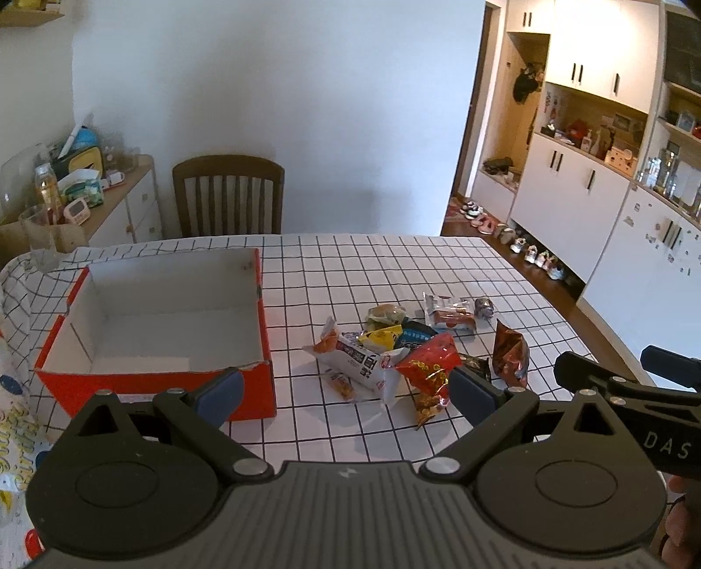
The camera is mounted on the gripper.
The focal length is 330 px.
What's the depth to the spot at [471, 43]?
94.8 cm.

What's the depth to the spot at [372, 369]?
37.0 cm.

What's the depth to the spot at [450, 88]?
107.1 cm.

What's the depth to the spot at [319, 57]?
92.1 cm.

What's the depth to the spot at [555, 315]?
55.2 cm.

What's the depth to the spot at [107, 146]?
82.2 cm.

